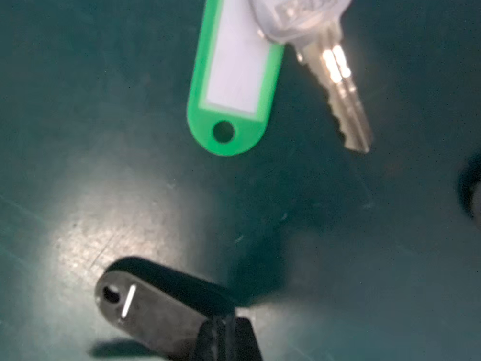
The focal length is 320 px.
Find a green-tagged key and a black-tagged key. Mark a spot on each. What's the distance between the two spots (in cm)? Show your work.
Green-tagged key: at (229, 62), depth ≈ 8.5 cm
Black-tagged key: at (149, 310), depth ≈ 9.8 cm
Offset across the image ≈ 7.1 cm
Depth offset = 9.8 − 8.5 = 1.3 cm
Total distance = √(offset across the image² + depth offset²) = √(7.1² + 1.3²) = 7.2 cm
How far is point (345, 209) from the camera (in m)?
0.09
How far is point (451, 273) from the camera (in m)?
0.10
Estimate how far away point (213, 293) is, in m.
0.10
